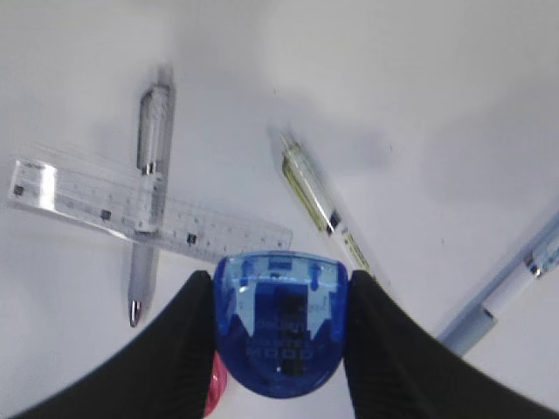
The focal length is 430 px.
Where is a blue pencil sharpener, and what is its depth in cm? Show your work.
Pixel: (279, 328)
Edges: (280, 250), (280, 398)
Apparent size = 398 − 250 = 148 px
Real size ≈ 3.7 cm
Distance from the camera = focal length × real size / apparent size = 430 × 3.7 / 148 = 10.8 cm
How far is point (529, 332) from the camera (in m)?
0.23
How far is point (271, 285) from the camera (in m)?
0.11
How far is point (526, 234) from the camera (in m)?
0.23
